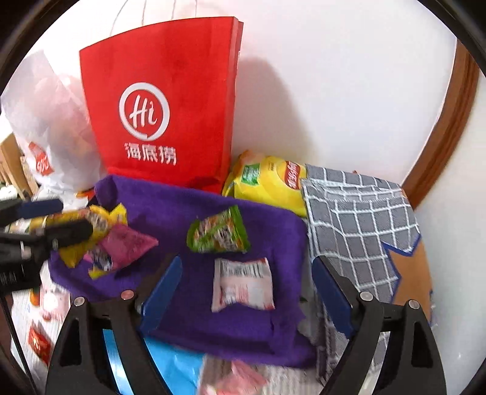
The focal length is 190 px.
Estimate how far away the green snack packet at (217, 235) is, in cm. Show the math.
True span ≈ 7.5 cm
Edges: (187, 245), (244, 227)
Span in pixels = √((244 − 187)² + (245 − 227)²) = 60 px
Depth = focal length × true span ÷ span in pixels = 190 × 7.5 ÷ 60 = 23.8 cm
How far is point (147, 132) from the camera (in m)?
0.214
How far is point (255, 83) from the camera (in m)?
0.268
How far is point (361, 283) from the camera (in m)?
0.213
